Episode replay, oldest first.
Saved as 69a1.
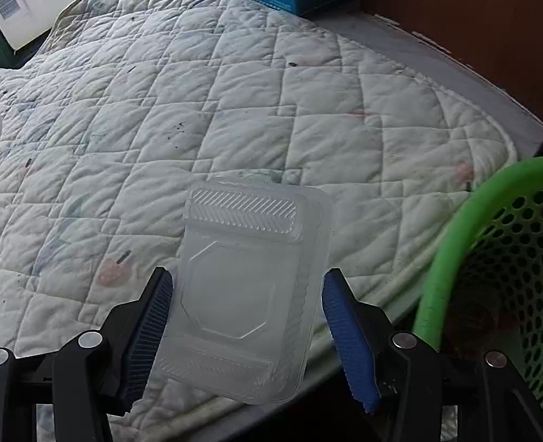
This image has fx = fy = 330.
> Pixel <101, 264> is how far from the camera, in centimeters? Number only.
24
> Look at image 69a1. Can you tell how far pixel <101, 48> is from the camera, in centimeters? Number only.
42
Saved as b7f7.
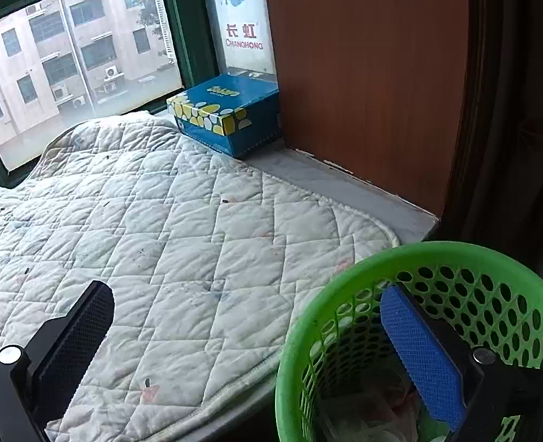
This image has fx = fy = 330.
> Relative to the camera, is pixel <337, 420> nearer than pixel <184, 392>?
No
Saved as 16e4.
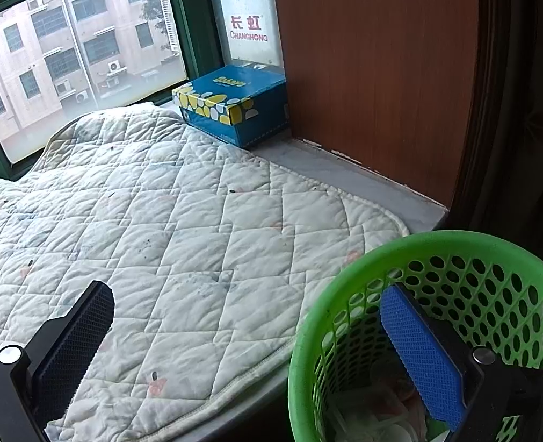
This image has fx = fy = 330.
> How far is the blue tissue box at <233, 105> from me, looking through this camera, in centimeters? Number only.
50
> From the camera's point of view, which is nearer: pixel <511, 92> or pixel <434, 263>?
pixel <434, 263>
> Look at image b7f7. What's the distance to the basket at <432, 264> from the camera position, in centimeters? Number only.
29
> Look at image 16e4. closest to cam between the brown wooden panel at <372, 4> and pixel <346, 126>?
brown wooden panel at <372, 4>
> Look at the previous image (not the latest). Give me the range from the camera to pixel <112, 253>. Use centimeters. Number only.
42
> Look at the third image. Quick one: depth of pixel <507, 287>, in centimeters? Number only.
26
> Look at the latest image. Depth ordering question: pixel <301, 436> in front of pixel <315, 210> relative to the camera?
Yes
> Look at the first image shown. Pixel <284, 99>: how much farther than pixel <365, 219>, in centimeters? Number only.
7
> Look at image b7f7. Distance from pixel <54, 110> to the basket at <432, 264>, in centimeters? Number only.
85
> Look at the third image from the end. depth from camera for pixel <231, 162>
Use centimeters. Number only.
27
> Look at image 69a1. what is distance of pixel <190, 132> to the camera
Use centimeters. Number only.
29
